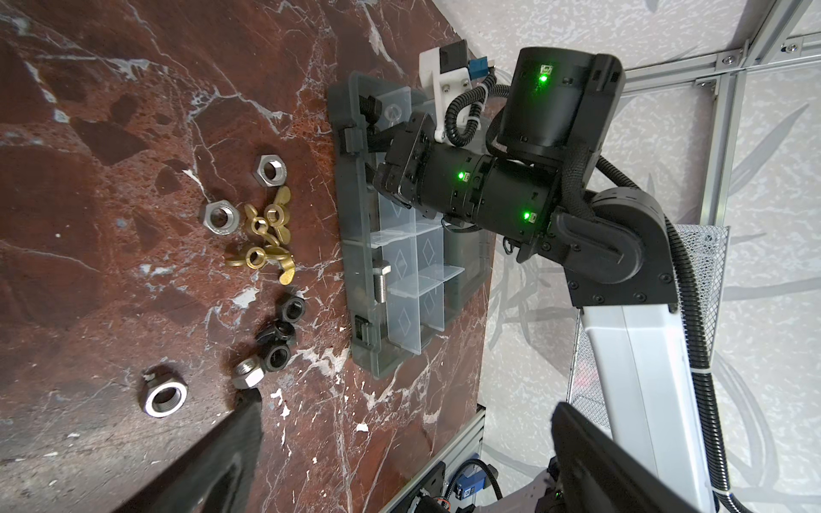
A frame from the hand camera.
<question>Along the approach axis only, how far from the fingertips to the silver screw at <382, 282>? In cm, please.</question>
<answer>23.3cm</answer>
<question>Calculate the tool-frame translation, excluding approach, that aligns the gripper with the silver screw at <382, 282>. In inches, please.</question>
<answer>1.1in left; 3.7in down</answer>
